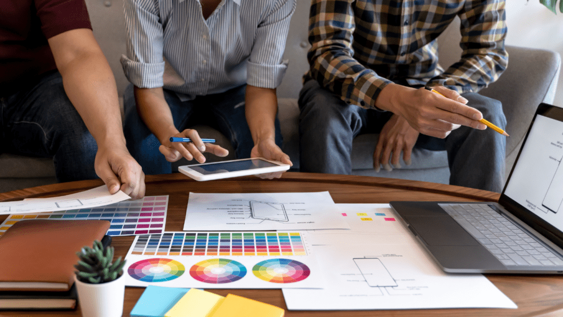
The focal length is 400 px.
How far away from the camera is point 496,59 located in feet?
3.88

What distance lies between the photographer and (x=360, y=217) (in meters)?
0.68

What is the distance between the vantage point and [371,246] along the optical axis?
1.88 feet

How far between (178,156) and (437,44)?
1.09m

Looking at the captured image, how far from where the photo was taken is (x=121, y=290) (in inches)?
15.0

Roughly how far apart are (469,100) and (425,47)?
0.27 m

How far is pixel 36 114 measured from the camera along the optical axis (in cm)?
102

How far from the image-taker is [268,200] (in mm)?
747

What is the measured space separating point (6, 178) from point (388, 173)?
3.99ft

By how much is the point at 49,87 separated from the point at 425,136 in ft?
3.50

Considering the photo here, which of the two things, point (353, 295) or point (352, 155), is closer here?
point (353, 295)

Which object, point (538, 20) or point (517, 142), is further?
point (538, 20)

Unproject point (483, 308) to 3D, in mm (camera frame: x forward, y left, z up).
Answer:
(441, -223, -165)

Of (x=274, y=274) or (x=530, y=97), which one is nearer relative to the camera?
(x=274, y=274)

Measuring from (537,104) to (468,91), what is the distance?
35cm

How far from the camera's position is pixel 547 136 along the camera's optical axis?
639 millimetres

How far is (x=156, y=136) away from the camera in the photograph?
3.25 feet

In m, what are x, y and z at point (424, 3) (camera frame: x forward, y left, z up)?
(1.19, -0.42, 0.46)

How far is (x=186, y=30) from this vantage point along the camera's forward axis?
110cm

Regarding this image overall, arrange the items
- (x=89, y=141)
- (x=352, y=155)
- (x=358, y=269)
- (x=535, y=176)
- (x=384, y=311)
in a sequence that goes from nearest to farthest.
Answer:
(x=384, y=311) < (x=358, y=269) < (x=535, y=176) < (x=89, y=141) < (x=352, y=155)

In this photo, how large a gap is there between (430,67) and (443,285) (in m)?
0.99

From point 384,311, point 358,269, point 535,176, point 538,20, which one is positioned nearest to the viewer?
point 384,311

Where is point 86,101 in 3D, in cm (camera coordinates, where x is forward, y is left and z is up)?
(89, 43, 13)
